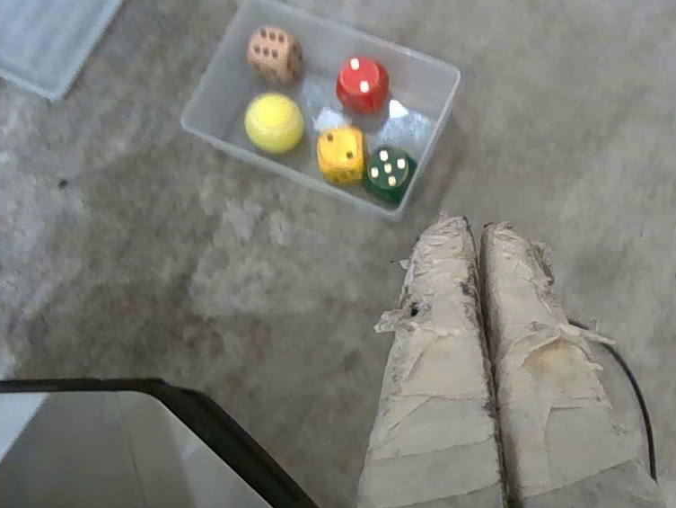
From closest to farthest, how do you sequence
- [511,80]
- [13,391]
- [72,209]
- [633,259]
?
1. [13,391]
2. [633,259]
3. [511,80]
4. [72,209]

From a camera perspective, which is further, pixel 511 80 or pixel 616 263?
pixel 511 80

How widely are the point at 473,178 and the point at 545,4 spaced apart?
0.800 ft

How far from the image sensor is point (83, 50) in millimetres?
796

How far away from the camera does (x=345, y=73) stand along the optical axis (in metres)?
0.67

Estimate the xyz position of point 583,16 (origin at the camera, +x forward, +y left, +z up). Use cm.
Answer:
(68.0, -30.2, 29.3)

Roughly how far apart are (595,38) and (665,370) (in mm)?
404

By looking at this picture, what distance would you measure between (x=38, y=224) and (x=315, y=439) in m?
0.43

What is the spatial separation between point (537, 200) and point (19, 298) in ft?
2.04

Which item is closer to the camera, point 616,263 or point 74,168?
point 616,263

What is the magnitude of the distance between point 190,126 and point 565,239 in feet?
1.45

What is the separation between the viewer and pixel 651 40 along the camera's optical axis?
657 mm

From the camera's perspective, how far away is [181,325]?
69.7cm

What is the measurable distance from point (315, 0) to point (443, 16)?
0.538ft

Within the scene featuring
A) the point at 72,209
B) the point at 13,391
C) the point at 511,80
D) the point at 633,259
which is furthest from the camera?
the point at 72,209

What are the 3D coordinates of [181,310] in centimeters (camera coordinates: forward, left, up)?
(70.0, 17.8, -6.6)

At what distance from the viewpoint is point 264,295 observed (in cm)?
68.5

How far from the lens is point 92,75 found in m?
0.79

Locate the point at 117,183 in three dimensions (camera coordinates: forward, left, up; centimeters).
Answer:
(75.0, 26.4, 8.4)

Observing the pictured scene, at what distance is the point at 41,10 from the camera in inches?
32.32

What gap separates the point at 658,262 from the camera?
0.60m

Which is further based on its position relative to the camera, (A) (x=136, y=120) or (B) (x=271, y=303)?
(A) (x=136, y=120)

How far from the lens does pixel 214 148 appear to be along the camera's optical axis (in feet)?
2.42
